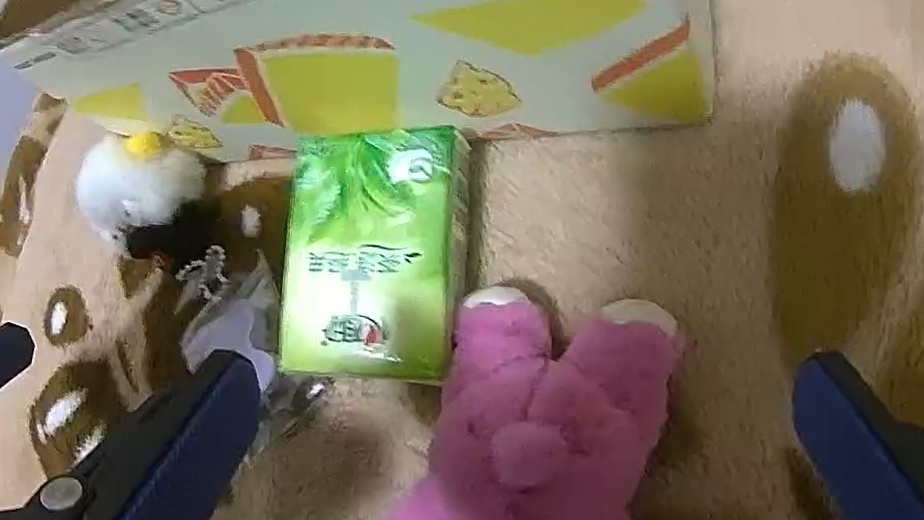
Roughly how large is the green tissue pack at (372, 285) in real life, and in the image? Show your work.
Real span ≈ 7.2 cm
Opposite edges: (365, 377), (385, 131)
Span in the image = √((385 − 365)² + (377 − 131)²) = 247 px
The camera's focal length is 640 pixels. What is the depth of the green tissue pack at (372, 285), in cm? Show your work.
Depth = focal length × real span / span in the image = 640 × 7.2 / 247 = 18.7 cm
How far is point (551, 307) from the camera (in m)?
0.184
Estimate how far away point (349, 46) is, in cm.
16.2
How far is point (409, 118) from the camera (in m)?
0.199
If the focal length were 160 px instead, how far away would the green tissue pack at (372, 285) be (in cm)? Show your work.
Depth = focal length × real span / span in the image = 160 × 7.2 / 247 = 4.7 cm
